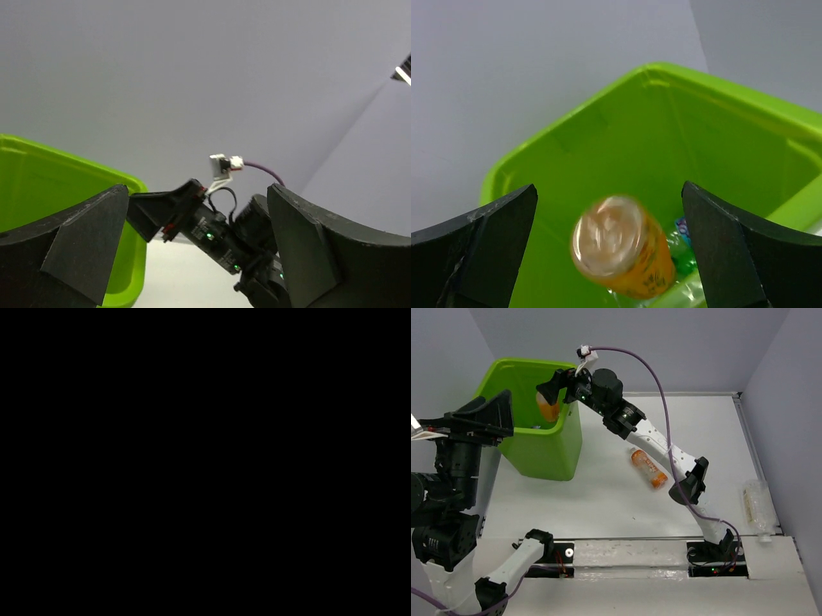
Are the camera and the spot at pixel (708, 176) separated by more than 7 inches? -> yep
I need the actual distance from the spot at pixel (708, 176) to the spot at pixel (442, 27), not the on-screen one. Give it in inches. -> 16.9
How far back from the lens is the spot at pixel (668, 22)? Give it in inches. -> 19.5
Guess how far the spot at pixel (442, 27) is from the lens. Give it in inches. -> 13.1
